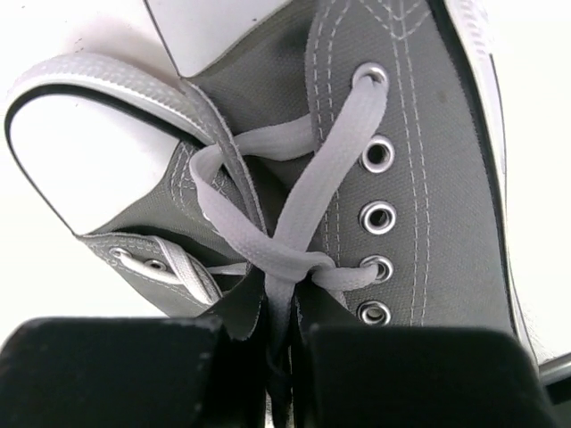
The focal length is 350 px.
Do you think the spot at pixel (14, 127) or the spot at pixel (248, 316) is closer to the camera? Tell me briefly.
It's the spot at pixel (248, 316).
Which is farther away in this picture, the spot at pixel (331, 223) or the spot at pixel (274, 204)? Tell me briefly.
The more distant is the spot at pixel (274, 204).
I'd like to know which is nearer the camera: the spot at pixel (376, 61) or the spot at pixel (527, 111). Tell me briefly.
The spot at pixel (376, 61) is nearer the lens.
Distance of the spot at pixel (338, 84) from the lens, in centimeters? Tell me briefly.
Approximately 9.6cm.
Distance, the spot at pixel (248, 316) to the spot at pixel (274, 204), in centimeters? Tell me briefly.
They're about 5.9cm apart.
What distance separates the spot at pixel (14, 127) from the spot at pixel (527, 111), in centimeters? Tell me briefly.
The distance is about 19.4cm.
